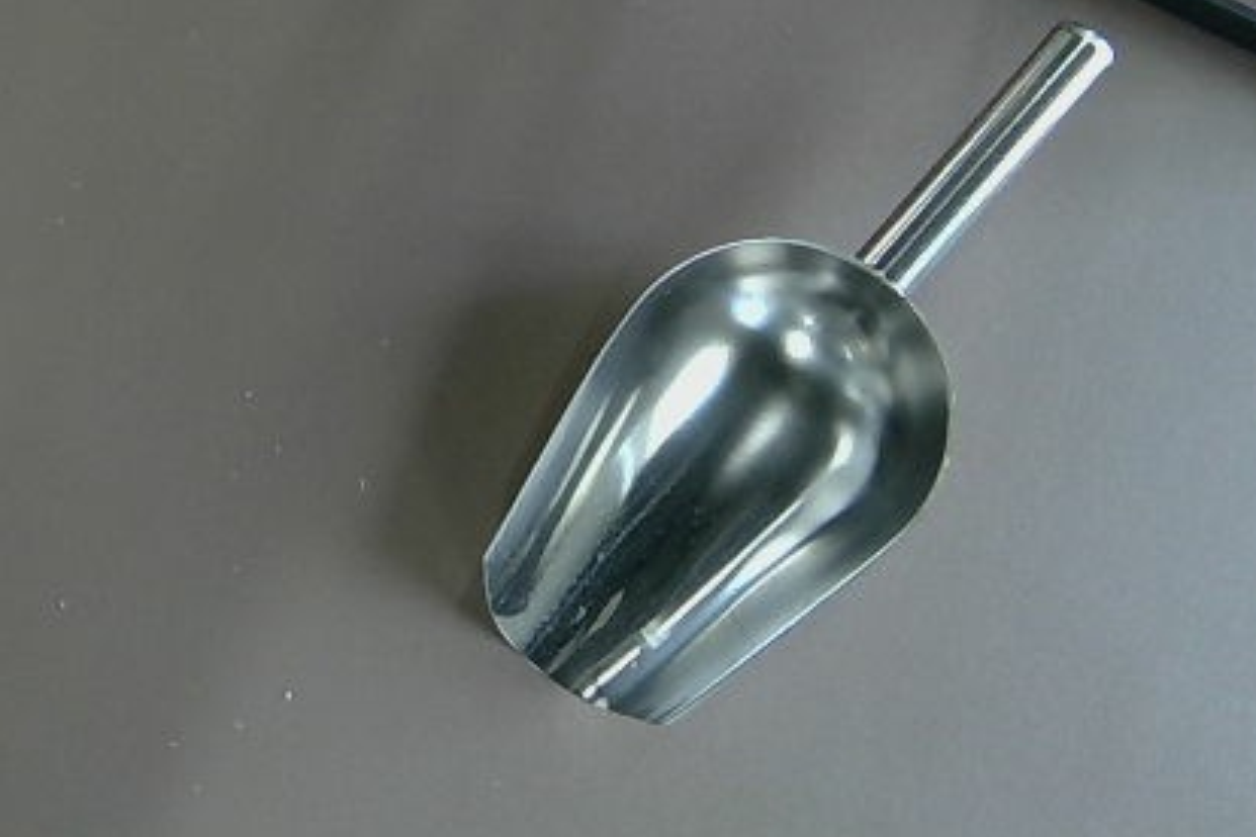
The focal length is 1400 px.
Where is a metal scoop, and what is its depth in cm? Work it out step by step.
Position in the image: (747, 444)
Endpoints: (530, 655), (1012, 173)
Size in pixels = √((1012 − 530)² + (655 − 173)²) = 682 px
Physical size ≈ 19.5 cm
Depth = focal length × physical size ÷ size in pixels = 1400 × 19.5 ÷ 682 = 40.0 cm
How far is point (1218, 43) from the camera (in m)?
0.462
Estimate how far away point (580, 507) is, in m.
0.399
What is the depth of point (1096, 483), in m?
0.432
